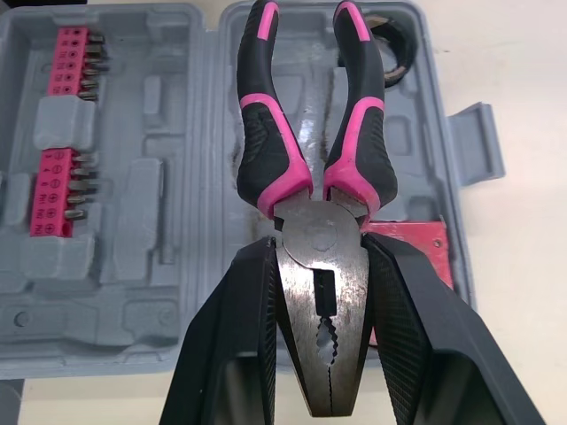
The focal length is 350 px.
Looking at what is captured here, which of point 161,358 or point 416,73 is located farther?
point 416,73

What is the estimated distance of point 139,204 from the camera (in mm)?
173

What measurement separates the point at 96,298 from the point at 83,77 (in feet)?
0.428

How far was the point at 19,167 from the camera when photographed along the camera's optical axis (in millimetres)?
203

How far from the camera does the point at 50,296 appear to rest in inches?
7.08

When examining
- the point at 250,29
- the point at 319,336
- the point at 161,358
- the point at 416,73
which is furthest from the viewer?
the point at 416,73

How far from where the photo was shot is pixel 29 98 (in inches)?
8.46

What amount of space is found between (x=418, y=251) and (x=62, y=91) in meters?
0.211

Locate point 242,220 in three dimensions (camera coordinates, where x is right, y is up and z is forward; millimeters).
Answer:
(-21, -4, 168)

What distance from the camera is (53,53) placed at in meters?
0.220

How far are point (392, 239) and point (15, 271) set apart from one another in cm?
19.9

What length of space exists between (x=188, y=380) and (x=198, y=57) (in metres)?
0.179

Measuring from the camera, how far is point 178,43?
209 millimetres

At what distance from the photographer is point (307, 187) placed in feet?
0.326

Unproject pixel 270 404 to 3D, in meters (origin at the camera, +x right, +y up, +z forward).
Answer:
(-0.003, -0.037, 0.066)

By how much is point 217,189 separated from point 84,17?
0.138 metres

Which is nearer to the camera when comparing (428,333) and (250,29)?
(428,333)

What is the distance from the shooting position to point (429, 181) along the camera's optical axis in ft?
0.610

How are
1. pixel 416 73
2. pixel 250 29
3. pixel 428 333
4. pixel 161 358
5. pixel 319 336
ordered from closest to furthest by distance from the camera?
pixel 428 333
pixel 319 336
pixel 250 29
pixel 161 358
pixel 416 73

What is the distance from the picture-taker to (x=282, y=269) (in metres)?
0.085

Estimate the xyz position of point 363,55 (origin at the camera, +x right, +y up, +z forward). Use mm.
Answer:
(24, 49, 108)

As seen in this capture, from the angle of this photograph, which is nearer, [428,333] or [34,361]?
[428,333]

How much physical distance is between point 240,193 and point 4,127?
0.613 feet
